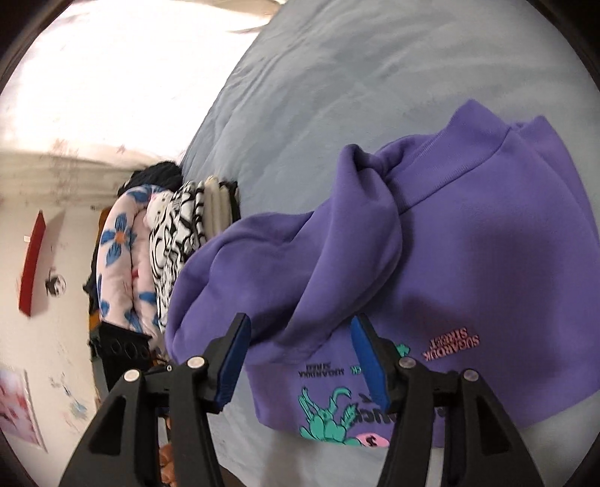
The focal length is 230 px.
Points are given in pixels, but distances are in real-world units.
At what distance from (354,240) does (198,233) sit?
0.328 m

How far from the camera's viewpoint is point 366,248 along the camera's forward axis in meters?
0.156

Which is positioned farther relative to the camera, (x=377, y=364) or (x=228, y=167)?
(x=228, y=167)

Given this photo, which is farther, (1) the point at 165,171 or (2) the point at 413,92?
(1) the point at 165,171

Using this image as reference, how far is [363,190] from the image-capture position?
0.535 feet

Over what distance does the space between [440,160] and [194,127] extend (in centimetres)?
117.1

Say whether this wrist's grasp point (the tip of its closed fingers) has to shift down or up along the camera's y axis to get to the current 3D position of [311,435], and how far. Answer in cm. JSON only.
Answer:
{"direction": "down", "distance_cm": 19.3}

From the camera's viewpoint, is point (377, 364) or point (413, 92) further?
point (413, 92)

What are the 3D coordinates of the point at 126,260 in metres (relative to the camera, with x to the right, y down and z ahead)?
(-0.645, 0.011, 0.668)

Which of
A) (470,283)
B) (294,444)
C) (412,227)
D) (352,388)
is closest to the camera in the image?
(470,283)

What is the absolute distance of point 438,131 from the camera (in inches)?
6.65

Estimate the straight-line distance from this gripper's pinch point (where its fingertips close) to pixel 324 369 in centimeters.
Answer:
13.7

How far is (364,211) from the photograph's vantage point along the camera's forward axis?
0.156m

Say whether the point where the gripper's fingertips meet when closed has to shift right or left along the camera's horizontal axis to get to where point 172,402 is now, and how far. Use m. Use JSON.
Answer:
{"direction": "left", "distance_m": 0.041}

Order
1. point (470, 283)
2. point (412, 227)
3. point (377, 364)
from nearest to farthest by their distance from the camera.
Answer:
1. point (377, 364)
2. point (470, 283)
3. point (412, 227)

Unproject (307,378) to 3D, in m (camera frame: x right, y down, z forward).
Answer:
(0.009, 0.147, 0.253)

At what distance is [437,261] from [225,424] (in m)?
0.667

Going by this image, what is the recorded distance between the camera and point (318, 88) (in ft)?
0.998

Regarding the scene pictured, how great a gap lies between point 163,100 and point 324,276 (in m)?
1.143

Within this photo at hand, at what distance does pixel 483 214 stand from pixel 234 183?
1.652 ft

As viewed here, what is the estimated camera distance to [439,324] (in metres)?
0.151

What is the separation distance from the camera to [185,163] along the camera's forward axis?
1.005 m

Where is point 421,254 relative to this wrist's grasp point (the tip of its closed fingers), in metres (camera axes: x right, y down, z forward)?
(0.099, -0.039, 0.041)

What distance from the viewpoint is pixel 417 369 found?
69 millimetres

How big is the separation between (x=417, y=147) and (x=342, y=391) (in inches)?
9.93

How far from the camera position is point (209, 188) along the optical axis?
0.455 metres

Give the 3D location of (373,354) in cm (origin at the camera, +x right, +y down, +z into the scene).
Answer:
(3.0, 3.9, 8.4)
